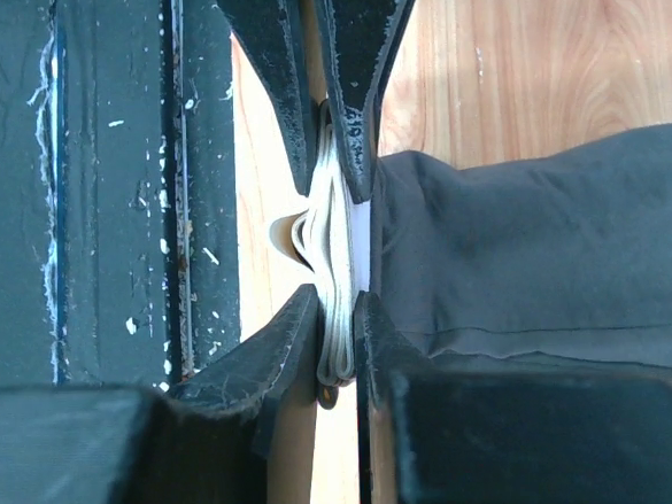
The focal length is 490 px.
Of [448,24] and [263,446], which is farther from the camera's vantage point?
[448,24]

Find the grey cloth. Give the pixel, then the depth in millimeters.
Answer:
(600, 255), 181 millimeters

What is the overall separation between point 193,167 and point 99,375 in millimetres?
117

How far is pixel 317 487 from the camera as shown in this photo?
0.22 m

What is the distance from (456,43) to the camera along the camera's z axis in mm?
214

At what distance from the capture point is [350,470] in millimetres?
216

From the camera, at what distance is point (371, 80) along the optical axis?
0.10 meters

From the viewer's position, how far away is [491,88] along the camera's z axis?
0.686 feet

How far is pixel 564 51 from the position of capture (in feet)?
0.66

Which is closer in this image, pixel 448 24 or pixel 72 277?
pixel 448 24

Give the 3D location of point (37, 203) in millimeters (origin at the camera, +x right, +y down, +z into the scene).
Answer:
(-157, -26, 265)

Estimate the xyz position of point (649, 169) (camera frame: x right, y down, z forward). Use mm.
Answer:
(117, -31, 176)

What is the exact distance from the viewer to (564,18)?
20.2 centimetres

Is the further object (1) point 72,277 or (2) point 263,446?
(1) point 72,277

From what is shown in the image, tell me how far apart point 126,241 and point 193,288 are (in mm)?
41

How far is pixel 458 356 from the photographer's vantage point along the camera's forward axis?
7.48 inches

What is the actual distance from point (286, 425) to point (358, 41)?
0.07 meters

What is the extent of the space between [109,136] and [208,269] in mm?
86
